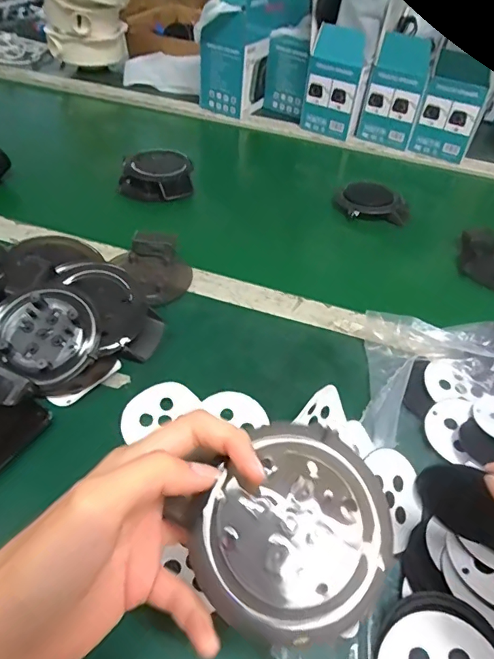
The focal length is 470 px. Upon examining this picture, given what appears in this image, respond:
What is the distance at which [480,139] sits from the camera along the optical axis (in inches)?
35.25

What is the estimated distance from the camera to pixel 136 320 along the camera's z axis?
395mm

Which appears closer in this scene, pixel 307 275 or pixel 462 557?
pixel 462 557

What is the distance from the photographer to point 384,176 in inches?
31.06

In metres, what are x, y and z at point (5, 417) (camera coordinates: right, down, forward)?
(-0.177, 0.065, 0.345)

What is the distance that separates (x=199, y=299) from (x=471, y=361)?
24.8cm

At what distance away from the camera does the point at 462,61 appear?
2.131 feet

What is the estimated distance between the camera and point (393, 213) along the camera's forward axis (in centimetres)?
59.9

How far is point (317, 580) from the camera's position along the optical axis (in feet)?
0.66

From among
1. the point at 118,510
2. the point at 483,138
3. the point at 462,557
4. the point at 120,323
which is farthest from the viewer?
the point at 483,138

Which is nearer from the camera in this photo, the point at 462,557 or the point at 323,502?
the point at 323,502

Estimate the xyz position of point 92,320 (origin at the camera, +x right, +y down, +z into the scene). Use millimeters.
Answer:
(-125, -7, 380)

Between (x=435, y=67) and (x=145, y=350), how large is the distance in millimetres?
588

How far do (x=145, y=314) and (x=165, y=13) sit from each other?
919 millimetres

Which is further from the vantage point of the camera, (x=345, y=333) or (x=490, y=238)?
(x=490, y=238)

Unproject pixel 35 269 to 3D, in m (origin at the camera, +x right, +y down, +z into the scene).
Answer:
(-0.183, -0.052, 0.407)

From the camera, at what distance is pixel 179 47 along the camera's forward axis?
96.9 centimetres

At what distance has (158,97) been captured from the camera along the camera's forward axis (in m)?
0.84

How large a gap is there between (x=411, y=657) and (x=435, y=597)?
0.03 meters

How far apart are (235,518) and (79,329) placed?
0.22m

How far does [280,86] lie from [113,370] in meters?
0.63

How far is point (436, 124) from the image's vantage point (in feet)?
2.33

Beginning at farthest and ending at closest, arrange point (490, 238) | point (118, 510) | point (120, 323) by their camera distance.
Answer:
point (490, 238) → point (120, 323) → point (118, 510)
